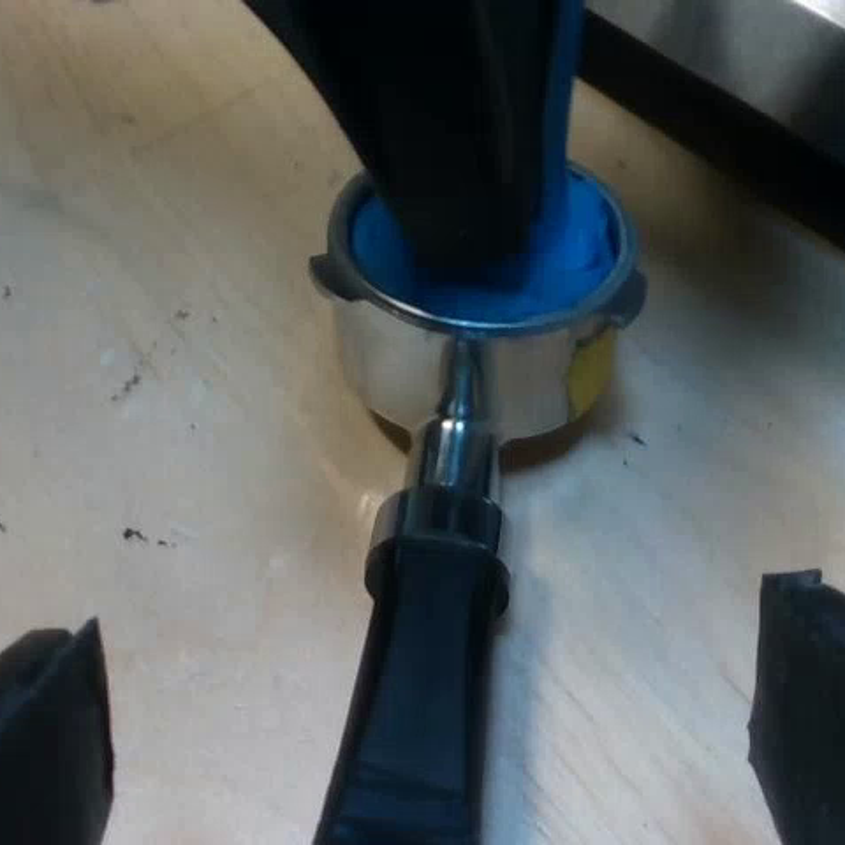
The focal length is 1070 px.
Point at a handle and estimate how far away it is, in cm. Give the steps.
Position in the image: (405, 787)
Edges: (356, 687), (485, 703)
Span in pixels = √((485 − 356)² + (703 − 687)²) = 130 px
True span ≈ 2.0 cm
Distance = focal length × true span ÷ span in pixels = 1070 × 2.0 ÷ 130 = 16.5 cm
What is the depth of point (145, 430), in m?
0.227
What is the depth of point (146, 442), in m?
0.225
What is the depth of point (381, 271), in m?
0.196
